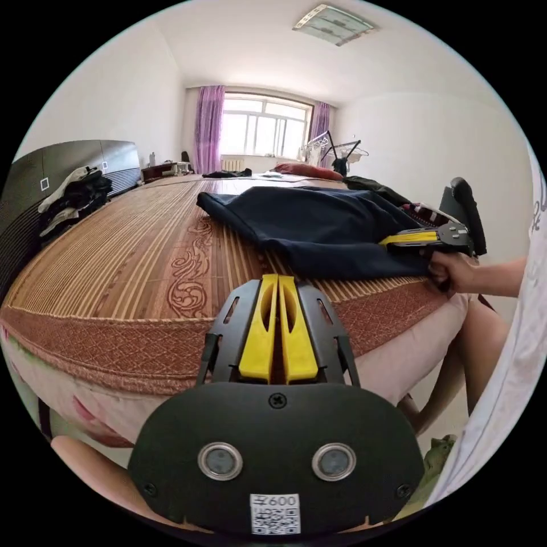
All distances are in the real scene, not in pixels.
Calculate the distance from point (376,224) to point (357,331). Tell me briefly.
About 31 cm apart.

Point (154,266) to point (206,220), how far? Tell me briefly.
About 20 cm.

Distance from point (225,240) to point (393,178)? Tell me briefly.
Estimated: 419 cm.

what depth is point (154,266) at
Tell me briefly.
Roughly 19 cm from the viewpoint.

How far does the camera sit from point (207,151)? Tell me briefly.
343 cm, roughly.

Tell me which of point (225,240) and point (357,331) is more distant from the lens. Tell me briefly.
I think point (225,240).

How far away does point (206,220) sit from the point where this was shot? Tell me briefly.
Close to 35 cm.

Need depth of point (376,224) from the camera. Tell me briefly.
It's about 34 cm away.

